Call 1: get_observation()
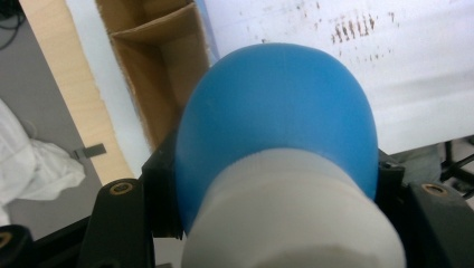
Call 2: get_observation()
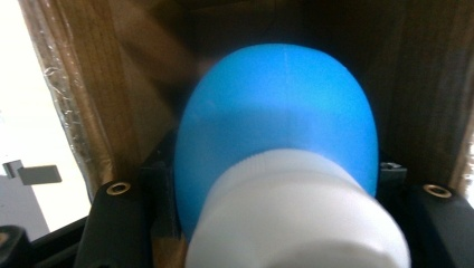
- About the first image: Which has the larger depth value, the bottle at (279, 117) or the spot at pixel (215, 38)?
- the spot at pixel (215, 38)
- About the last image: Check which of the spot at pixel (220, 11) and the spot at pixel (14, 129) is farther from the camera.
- the spot at pixel (14, 129)
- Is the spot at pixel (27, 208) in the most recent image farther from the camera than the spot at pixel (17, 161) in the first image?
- no
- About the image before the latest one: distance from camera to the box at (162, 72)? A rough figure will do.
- 388 mm
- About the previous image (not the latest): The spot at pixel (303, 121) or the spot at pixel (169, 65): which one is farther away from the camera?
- the spot at pixel (169, 65)
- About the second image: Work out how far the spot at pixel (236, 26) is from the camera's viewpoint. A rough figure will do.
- 197 mm
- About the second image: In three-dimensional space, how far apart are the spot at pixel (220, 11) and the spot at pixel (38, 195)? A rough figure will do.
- 290 mm
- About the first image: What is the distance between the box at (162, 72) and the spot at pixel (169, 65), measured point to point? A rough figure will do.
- 30 mm
